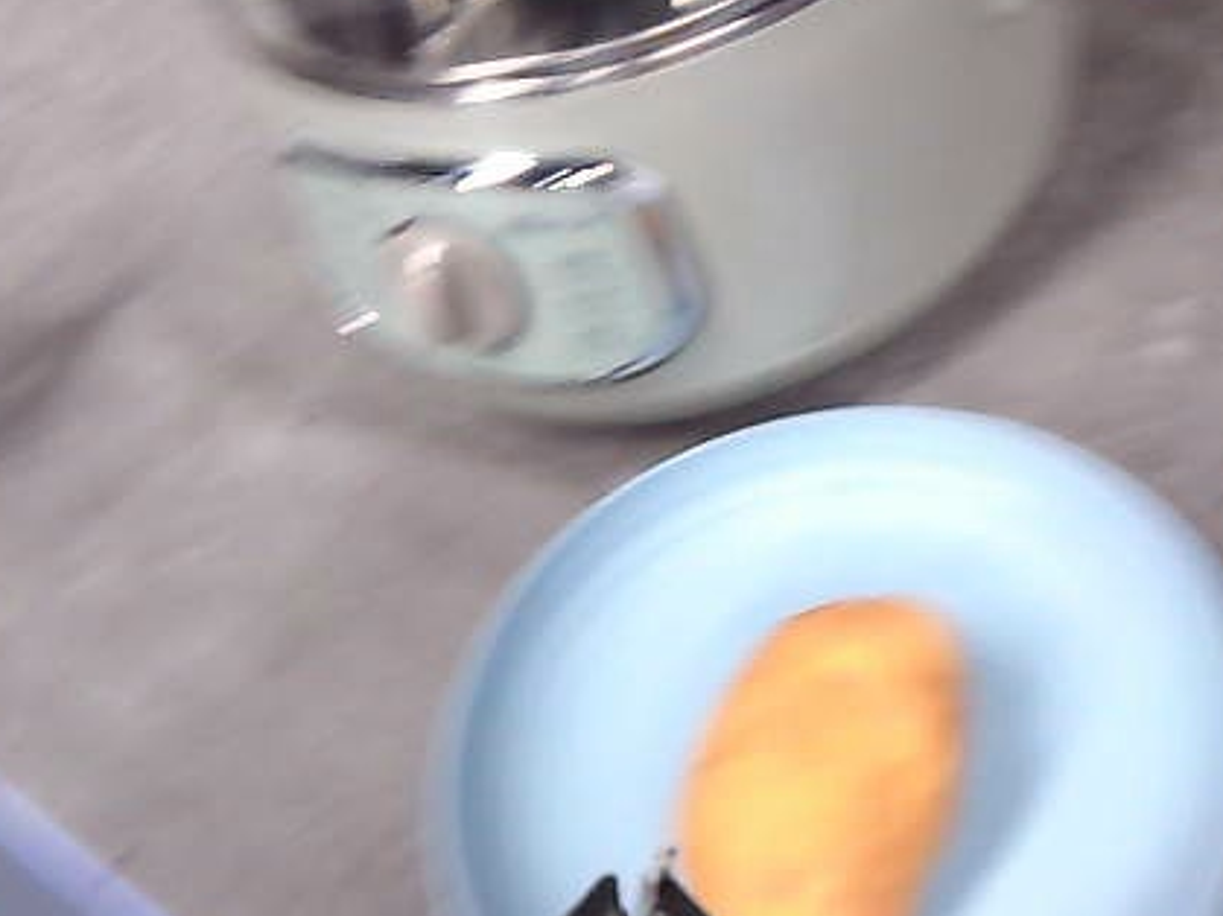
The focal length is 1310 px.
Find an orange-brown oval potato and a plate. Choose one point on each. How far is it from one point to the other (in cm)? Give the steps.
Orange-brown oval potato: at (830, 759), depth ≈ 28.4 cm
Plate: at (1096, 870), depth ≈ 31.2 cm
Offset across the image ≈ 7.2 cm
Depth offset = 31.2 - 28.4 = 2.8 cm
Straight-line distance = sqrt(offset across the image^2 + depth offset^2) = sqrt(7.2^2 + 2.8^2) = 7.7 cm
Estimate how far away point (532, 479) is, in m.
0.422
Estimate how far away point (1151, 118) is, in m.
0.434
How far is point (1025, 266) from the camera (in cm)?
41.6
